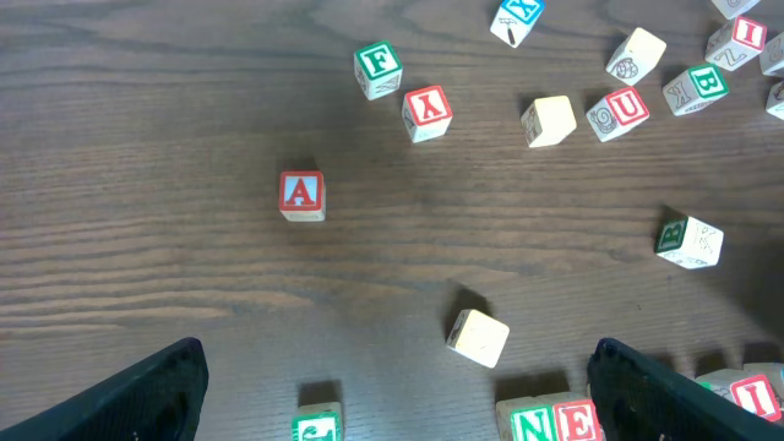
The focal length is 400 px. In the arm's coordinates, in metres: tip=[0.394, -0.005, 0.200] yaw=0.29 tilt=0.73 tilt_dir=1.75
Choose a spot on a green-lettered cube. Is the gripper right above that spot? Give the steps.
Green-lettered cube: at (690, 239)
Where the gripper would land: (365, 341)
Offset right in the picture: about 0.246 m
Offset up in the picture: about 0.076 m
Picture right, in the arm's axes = (cos(yaw), sin(yaw)) = (cos(0.29), sin(0.29)) = (0.958, 0.286)
Picture up, in the arm's axes = (-sin(yaw), cos(yaw)) = (-0.286, 0.958)
Move = offset right * picture right + offset up * picture up = 0.246 * (0.958, 0.286) + 0.076 * (-0.286, 0.958) = (0.214, 0.143) m
Goal = tip + move = (0.394, -0.005) + (0.214, 0.143) = (0.608, 0.138) m
Length of the move = sqrt(0.214^2 + 0.143^2) = 0.257 m
Lined up (within 0.02 m)? 0.257 >= 0.02, so no
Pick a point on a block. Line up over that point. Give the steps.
Block: at (480, 332)
Where the gripper would land: (365, 341)
Offset right in the picture: about 0.078 m
Offset up in the picture: about 0.007 m
Picture right, in the arm's axes = (cos(yaw), sin(yaw)) = (cos(0.29), sin(0.29)) = (0.958, 0.286)
Picture up, in the arm's axes = (-sin(yaw), cos(yaw)) = (-0.286, 0.958)
Move = offset right * picture right + offset up * picture up = 0.078 * (0.958, 0.286) + 0.007 * (-0.286, 0.958) = (0.073, 0.029) m
Goal = tip + move = (0.394, -0.005) + (0.073, 0.029) = (0.467, 0.024) m
Length of the move = sqrt(0.073^2 + 0.029^2) = 0.079 m
Lined up to begin with (within 0.02 m)? 0.079 >= 0.02, so no
